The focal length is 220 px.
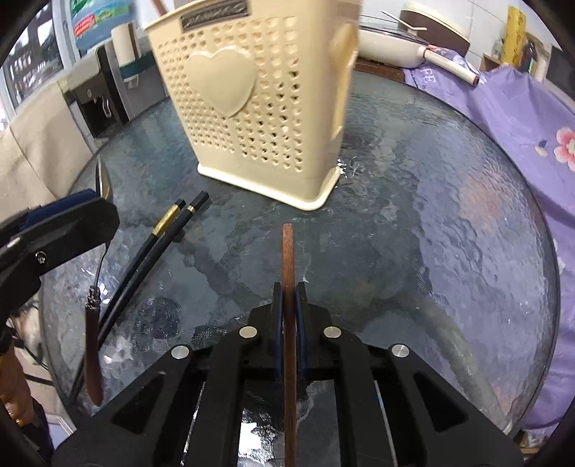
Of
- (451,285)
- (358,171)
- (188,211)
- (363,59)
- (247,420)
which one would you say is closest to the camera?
(247,420)

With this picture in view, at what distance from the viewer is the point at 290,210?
0.175 metres

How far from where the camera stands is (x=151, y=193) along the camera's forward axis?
0.200 m

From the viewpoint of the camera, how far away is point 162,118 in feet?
1.042

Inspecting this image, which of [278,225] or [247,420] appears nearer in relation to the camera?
[247,420]

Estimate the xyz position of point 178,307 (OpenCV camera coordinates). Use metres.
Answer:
(-0.075, 0.052, 0.134)

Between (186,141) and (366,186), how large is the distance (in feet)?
0.747

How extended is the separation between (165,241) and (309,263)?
113 mm

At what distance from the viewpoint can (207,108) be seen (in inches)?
5.25

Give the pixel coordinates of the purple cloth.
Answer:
(503, 119)

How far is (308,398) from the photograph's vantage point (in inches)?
3.93

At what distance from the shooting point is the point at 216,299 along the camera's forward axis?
137 millimetres

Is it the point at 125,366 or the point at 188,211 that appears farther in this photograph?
the point at 188,211

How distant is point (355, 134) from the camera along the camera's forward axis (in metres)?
0.239

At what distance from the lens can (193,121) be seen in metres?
0.153

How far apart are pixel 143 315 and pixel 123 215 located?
0.385ft

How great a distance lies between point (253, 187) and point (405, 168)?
0.516ft

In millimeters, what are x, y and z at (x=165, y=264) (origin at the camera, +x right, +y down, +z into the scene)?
(-95, 25, 153)

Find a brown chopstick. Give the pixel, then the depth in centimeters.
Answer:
(288, 259), 12.8 centimeters
